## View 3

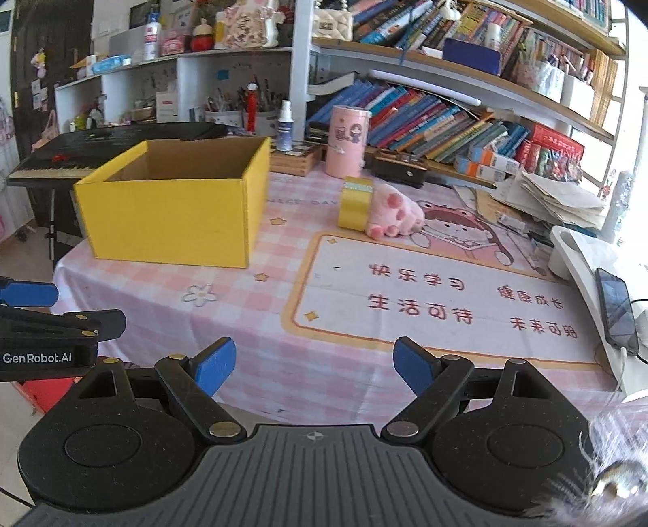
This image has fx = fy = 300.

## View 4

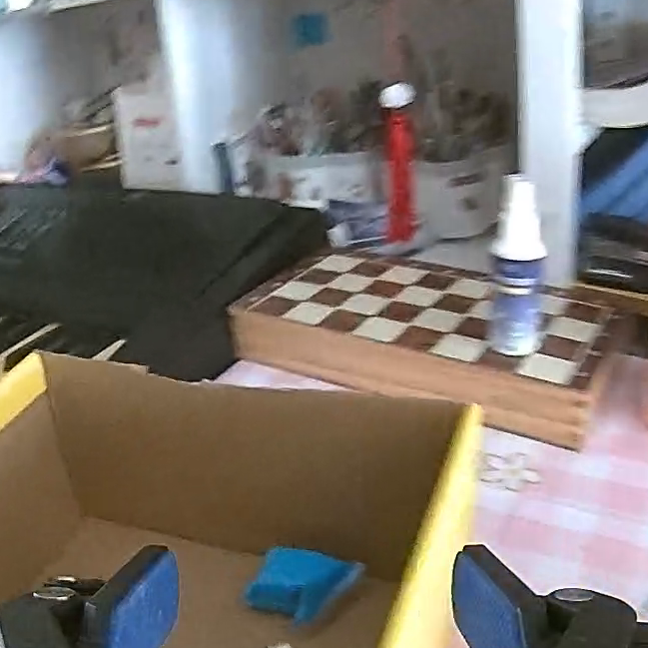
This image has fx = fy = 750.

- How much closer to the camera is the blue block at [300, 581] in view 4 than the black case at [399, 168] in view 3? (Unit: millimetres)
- 301 millimetres
